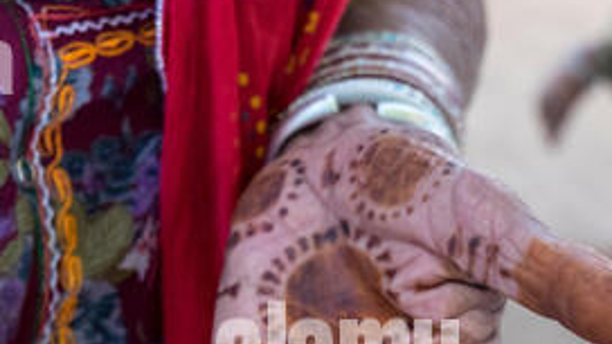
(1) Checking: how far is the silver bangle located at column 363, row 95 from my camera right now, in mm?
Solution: Around 696 mm.
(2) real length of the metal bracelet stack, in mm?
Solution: Around 63 mm.
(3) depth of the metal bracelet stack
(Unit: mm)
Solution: Around 697 mm.
